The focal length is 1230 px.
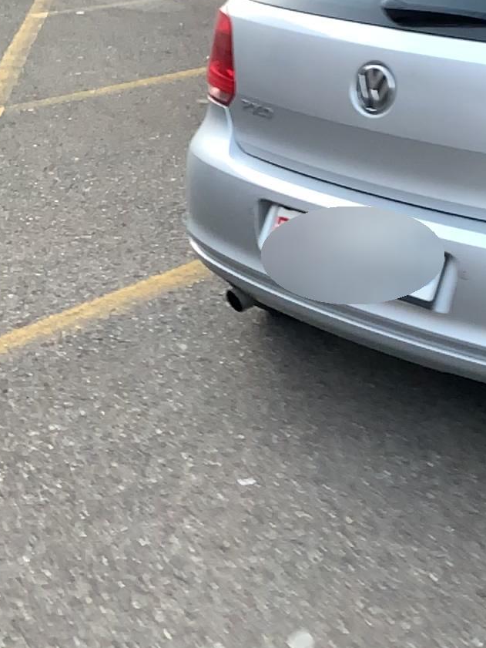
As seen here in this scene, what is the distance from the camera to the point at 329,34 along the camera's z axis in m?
2.68

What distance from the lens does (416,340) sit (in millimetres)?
2678

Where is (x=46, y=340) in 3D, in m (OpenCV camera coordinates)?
(-0.56, 0.04, 3.62)

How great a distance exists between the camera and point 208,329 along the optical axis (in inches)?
146

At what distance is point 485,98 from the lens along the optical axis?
8.13ft

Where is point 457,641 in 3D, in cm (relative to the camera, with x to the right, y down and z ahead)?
(40, 60, 237)

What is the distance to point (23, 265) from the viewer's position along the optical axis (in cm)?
413

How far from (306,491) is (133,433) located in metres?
0.51

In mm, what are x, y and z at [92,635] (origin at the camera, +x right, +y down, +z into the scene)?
(-277, 579, 2418)

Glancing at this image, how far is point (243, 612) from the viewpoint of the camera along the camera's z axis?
2473mm

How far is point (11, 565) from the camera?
8.67ft

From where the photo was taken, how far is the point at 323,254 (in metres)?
2.82

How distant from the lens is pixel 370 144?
273cm
